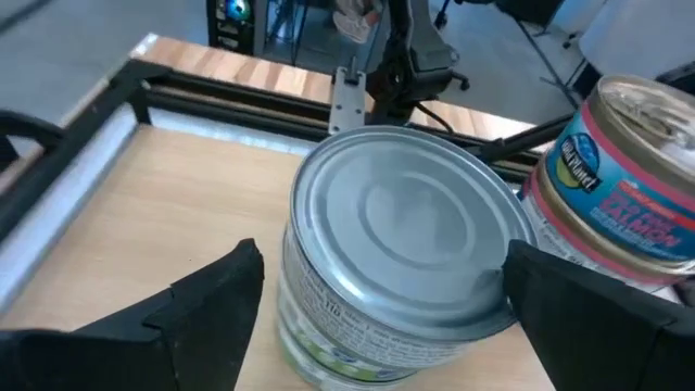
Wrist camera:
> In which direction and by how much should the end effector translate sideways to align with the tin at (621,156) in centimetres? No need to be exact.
Roughly 10 centimetres right.
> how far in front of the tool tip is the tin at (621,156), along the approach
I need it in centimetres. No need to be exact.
4 centimetres along the approach axis.
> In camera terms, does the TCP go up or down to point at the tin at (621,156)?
The gripper should go up.
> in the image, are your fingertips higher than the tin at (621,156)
No.
